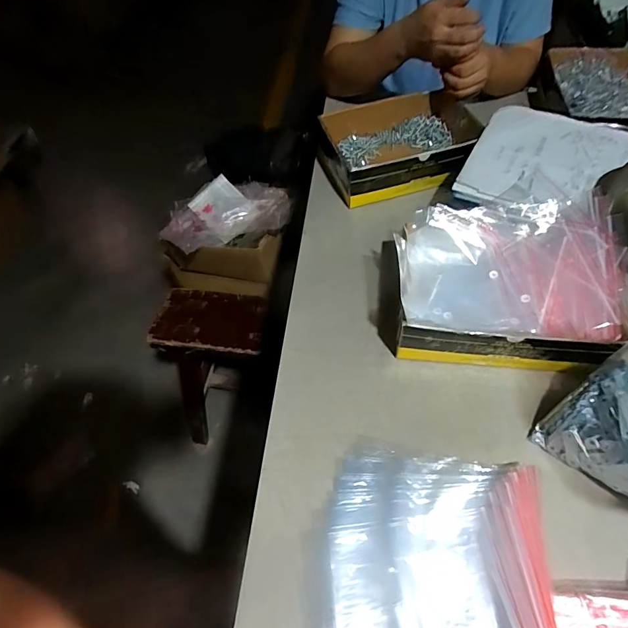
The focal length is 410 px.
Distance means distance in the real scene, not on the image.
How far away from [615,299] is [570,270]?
0.056 m

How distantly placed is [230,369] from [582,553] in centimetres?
115.3

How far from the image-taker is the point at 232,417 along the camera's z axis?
1.348 m

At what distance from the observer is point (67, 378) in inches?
58.43

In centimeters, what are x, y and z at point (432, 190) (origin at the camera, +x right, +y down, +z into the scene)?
(20.5, -21.4, 71.4)

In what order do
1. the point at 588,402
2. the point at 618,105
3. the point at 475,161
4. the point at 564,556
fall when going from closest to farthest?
the point at 564,556
the point at 588,402
the point at 475,161
the point at 618,105

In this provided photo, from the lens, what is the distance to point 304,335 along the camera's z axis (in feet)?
1.862

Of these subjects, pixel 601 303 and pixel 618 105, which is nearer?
pixel 601 303

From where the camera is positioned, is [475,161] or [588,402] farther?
[475,161]

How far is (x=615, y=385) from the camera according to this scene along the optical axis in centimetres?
41.4

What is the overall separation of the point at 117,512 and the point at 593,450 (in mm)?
1320

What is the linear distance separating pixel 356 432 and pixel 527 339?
0.715 ft

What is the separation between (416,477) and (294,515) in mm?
135

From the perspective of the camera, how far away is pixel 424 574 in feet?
1.264

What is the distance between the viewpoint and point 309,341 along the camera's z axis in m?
0.561

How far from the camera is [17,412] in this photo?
56.17 inches

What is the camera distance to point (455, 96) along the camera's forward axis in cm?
72.5

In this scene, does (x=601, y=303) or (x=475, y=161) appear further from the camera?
(x=475, y=161)

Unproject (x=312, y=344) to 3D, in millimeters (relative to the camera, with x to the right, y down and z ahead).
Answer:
(-1, 41, 557)

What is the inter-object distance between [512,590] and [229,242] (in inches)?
34.49

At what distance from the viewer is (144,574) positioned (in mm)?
1187

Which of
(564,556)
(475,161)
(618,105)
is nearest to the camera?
(564,556)

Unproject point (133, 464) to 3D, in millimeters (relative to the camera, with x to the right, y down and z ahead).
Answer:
(-575, 482, 1328)
